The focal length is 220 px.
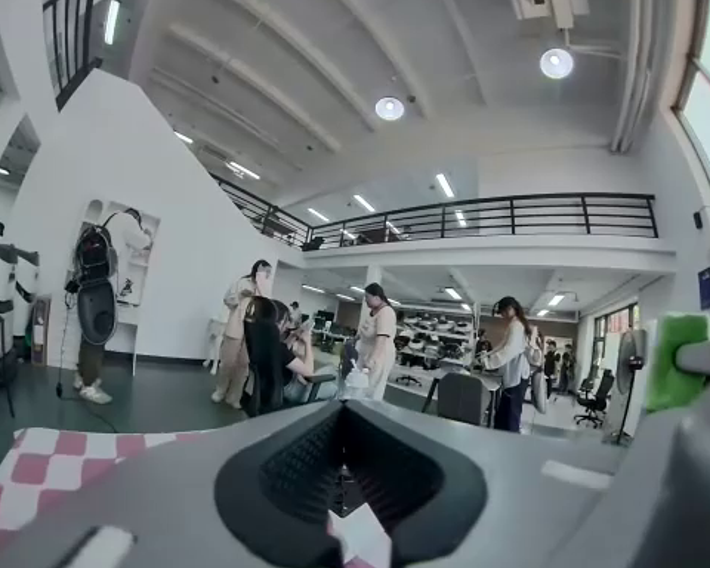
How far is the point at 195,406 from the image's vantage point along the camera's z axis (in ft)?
5.43

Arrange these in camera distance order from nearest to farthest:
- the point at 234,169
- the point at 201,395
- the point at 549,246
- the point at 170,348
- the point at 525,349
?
the point at 525,349, the point at 201,395, the point at 170,348, the point at 549,246, the point at 234,169

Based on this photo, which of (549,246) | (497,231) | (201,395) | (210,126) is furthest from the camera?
(210,126)

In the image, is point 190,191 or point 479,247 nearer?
point 190,191

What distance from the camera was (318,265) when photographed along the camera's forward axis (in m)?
5.57

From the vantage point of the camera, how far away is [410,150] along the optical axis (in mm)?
4978

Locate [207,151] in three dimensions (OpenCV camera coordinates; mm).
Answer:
(-4559, -4243, 5633)

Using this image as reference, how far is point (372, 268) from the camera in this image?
461.2cm

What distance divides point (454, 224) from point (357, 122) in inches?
146.11

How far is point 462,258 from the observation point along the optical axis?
3518 mm

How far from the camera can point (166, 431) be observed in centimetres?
113.7

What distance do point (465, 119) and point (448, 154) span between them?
37.89 inches

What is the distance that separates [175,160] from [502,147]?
18.914 ft

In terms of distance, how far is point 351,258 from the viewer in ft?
16.32

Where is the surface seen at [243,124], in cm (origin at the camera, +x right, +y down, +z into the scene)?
(-303.7, -448.0, 505.3)

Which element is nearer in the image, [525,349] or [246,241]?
[525,349]

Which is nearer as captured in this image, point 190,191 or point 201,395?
point 201,395

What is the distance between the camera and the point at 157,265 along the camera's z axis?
222.1 cm

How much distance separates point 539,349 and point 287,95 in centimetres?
680.6

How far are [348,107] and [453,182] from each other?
3447 mm

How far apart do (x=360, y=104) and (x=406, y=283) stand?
4749 millimetres

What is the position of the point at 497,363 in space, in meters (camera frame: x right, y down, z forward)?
(1.201, 0.650, 1.630)

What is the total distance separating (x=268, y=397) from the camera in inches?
49.59
